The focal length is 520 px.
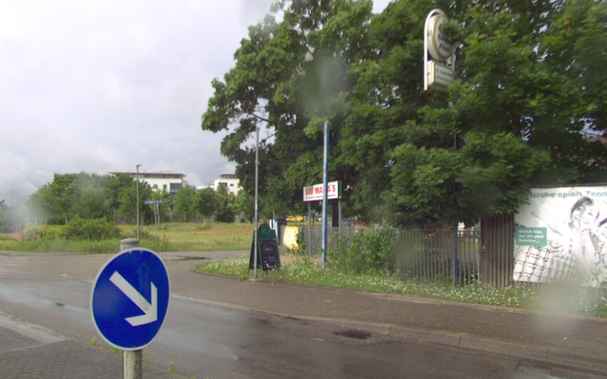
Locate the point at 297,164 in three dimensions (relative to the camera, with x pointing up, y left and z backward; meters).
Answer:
(0.87, 0.23, -18.57)

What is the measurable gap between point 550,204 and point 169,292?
7889mm

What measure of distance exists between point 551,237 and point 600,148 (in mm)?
2587

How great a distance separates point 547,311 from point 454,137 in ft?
13.9

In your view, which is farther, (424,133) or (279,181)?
(279,181)

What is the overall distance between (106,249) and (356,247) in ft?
68.4

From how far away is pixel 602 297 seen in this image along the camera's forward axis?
8244mm

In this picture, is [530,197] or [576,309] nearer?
[576,309]

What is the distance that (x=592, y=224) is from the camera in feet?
29.7

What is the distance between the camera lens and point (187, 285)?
12082 mm

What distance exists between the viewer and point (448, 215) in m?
10.2

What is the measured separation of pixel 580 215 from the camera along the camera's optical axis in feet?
30.3

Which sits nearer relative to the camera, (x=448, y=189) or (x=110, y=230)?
(x=448, y=189)

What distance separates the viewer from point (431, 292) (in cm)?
944

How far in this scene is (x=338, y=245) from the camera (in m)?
16.1

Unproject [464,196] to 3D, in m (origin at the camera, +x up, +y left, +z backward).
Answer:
(-0.13, -2.96, -9.85)

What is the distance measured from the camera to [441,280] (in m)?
13.0

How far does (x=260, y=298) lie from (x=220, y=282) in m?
2.30

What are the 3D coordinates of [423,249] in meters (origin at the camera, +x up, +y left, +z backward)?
(-1.32, -2.68, -11.80)

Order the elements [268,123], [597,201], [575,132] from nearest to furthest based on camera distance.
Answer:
[597,201]
[575,132]
[268,123]

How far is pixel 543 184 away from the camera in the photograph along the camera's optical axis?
31.8 feet

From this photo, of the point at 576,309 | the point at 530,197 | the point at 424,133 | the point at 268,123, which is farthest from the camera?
the point at 268,123

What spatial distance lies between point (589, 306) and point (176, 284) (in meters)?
8.50
